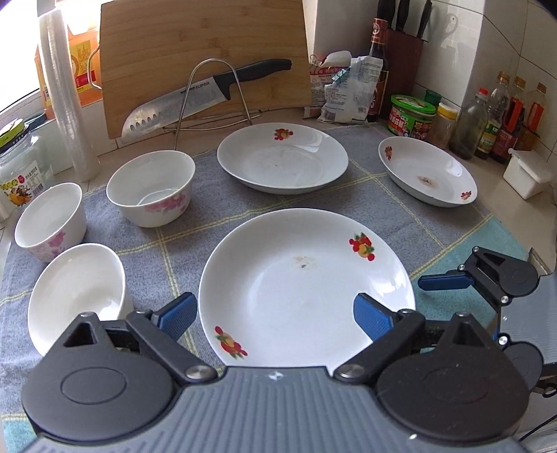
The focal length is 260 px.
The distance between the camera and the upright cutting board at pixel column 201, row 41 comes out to 317 millimeters.
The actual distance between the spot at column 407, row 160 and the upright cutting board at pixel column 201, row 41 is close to 403 millimeters.
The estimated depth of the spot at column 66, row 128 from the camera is 274 millimeters.
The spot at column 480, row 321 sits 207 millimeters from the camera.
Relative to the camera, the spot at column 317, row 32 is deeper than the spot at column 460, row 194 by 96 millimeters.
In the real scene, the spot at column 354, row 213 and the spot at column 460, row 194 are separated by 209 millimeters, point to point.
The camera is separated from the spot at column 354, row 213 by 310 millimeters.
